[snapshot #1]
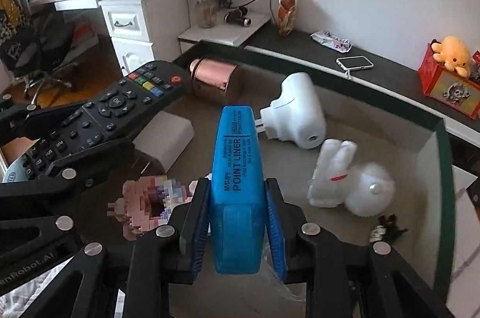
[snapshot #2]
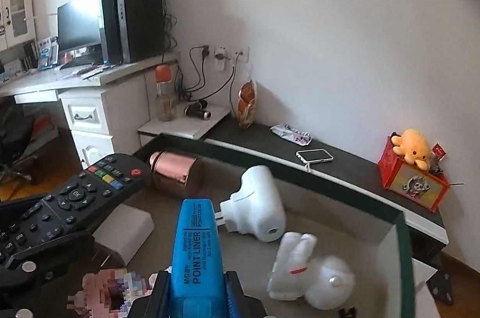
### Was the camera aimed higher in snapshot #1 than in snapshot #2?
no

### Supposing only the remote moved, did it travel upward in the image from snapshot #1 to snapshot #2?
no

